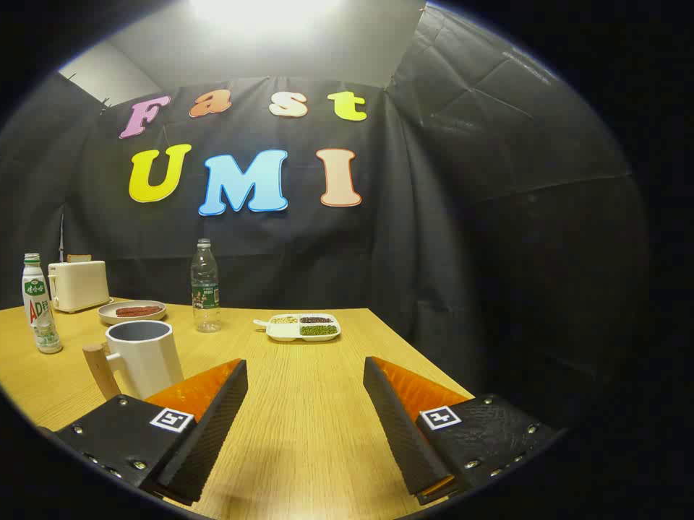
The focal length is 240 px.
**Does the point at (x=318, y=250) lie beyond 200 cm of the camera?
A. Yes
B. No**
B

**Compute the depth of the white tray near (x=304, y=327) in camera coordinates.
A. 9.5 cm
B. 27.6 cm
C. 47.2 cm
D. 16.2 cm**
C

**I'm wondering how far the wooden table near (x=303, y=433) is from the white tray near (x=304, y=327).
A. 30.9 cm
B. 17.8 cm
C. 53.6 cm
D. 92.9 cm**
A

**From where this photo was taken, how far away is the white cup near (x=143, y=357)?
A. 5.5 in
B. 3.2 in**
A

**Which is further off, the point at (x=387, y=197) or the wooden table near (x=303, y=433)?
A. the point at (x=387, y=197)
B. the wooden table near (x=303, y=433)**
A

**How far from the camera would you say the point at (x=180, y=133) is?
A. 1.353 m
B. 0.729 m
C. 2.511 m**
B

